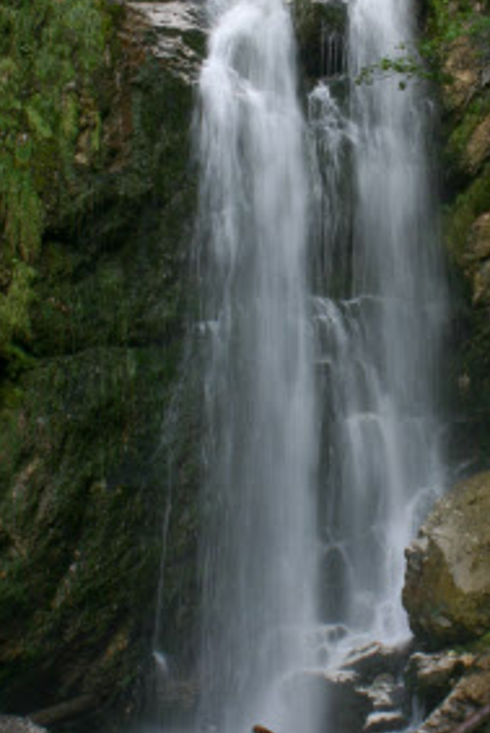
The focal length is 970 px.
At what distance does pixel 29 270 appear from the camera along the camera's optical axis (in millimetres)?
10185

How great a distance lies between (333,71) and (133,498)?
6.96m

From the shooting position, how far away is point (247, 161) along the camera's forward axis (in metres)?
12.2

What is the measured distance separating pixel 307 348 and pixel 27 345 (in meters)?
3.43

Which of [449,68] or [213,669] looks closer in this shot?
[213,669]

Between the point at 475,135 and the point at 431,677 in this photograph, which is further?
the point at 475,135

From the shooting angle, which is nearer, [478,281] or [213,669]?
[213,669]

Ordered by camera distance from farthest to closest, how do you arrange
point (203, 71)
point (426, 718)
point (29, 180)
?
1. point (203, 71)
2. point (29, 180)
3. point (426, 718)

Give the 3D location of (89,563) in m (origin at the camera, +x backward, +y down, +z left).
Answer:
(-9.73, 1.94, 1.52)

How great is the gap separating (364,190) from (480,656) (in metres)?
6.40

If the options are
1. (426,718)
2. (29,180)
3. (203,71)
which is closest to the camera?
(426,718)

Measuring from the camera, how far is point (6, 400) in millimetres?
9708

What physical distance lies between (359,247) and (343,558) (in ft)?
13.4

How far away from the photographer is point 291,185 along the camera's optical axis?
40.8 feet

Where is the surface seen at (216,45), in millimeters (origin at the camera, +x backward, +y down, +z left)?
(-13102, -4361, 376)

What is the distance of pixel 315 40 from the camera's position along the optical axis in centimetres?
1359

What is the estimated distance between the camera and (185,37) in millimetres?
12845

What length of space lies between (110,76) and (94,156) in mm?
1103

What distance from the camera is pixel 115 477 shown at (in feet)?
33.1

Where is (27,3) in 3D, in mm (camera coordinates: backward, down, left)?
(-11178, -4138, 2465)

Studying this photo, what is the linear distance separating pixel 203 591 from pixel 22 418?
2.73 metres

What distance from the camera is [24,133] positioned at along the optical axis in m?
10.7

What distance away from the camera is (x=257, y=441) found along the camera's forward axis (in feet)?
37.0
